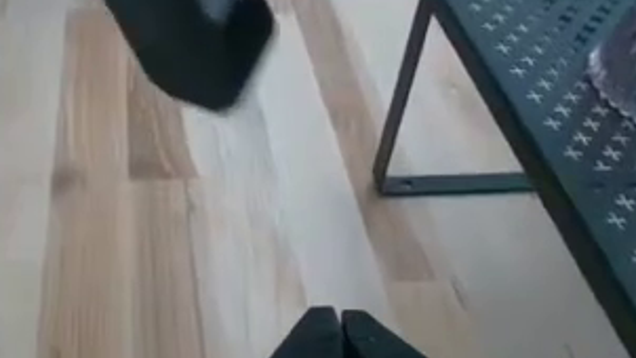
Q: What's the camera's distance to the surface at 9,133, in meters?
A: 0.400 m.
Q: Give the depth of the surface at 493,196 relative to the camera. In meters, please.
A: 0.427 m.
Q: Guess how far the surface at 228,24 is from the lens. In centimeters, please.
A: 16.8 cm.
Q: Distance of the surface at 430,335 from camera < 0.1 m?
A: Nope.
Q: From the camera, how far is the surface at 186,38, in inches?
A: 6.4 in.
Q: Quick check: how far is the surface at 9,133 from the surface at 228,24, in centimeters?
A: 28.4 cm.
